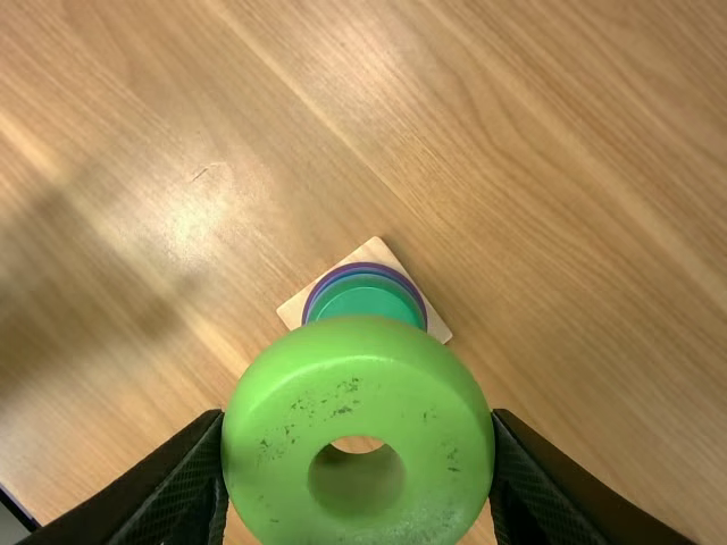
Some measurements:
Prompt: Tell me the distance between the camera and point 219,199. Answer in a sentence.
Response: The depth of point 219,199 is 30.7 centimetres.

Prompt: How far does point 401,141 lie from the point of view of this shot? Answer in a sentence.
Response: The photo places point 401,141 at a depth of 30.6 centimetres.

Prompt: Point 207,260 from point 52,497, distance? Answer in a sentence.
Response: The straight-line distance between point 207,260 and point 52,497 is 20.1 centimetres.

Prompt: In this picture, how far from the camera is point 207,260? Answer in a sentence.
Response: Point 207,260 sits 30.7 centimetres from the camera.

Prompt: distance from point 546,32 to point 444,291? Answer in a sentence.
Response: The 3D distance between point 546,32 and point 444,291 comes to 19.4 centimetres.

Prompt: how about point 52,497, is it farther than 51 centimetres from the camera
(yes/no)
Response: No

